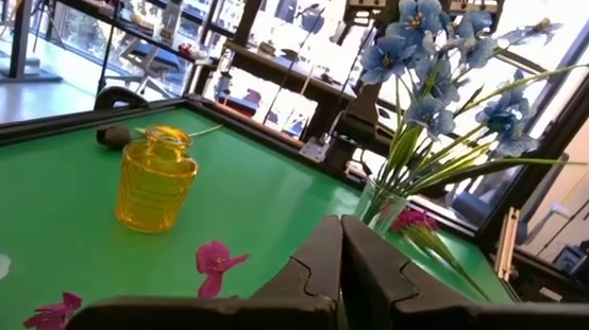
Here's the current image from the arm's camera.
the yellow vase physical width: 67 mm.
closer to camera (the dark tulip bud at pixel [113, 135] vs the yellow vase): The yellow vase.
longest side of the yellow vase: 111 mm.
